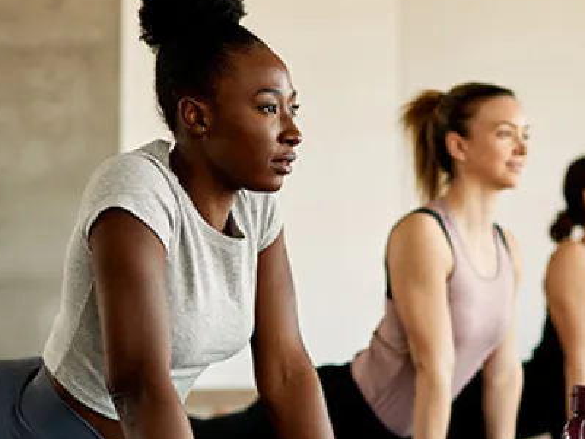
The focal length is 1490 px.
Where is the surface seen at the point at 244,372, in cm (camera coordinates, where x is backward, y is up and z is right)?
(-673, -69, -22)

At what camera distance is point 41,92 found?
6567mm

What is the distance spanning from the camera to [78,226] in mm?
1642

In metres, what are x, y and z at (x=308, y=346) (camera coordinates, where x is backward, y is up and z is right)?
(-6.75, -0.58, 0.07)

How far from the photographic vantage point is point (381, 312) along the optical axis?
6931 mm

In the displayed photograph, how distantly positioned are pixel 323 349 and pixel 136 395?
17.3 feet

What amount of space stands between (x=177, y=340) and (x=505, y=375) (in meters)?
1.53

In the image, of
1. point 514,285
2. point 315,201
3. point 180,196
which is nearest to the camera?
point 180,196

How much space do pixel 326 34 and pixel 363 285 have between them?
117 cm

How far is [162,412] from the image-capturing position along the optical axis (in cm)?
154

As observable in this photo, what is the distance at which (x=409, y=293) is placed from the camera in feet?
9.38

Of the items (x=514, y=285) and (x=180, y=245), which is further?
(x=514, y=285)

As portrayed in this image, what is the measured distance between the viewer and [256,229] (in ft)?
5.86

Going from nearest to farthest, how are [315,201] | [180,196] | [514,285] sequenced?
1. [180,196]
2. [514,285]
3. [315,201]

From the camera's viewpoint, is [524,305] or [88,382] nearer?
[88,382]

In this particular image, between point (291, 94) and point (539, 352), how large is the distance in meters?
2.22

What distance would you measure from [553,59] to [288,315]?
5.64 meters

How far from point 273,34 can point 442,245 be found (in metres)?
3.94

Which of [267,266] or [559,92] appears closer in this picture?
[267,266]

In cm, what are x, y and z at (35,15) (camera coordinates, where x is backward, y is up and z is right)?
(-658, 89, -112)

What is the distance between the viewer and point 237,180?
171 cm

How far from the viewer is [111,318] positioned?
156 centimetres

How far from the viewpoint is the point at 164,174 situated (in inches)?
66.1
